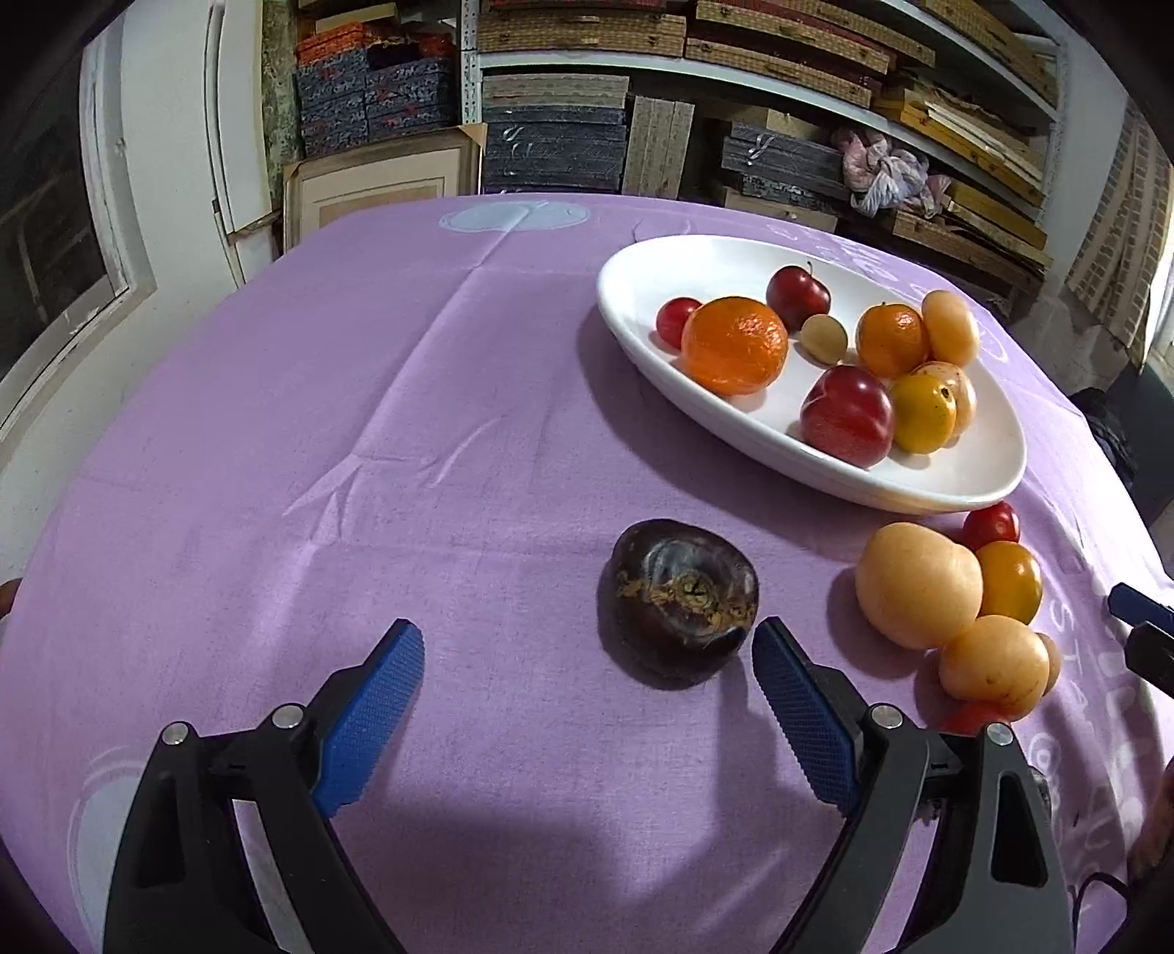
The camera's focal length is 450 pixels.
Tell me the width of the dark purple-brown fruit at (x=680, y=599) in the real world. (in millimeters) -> approx. 43 mm
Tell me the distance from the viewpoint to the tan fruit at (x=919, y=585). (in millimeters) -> approx. 106 mm
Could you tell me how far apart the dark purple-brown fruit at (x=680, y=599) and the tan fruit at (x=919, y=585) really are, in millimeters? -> approx. 74 mm
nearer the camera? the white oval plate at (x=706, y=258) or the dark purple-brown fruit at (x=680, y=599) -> the dark purple-brown fruit
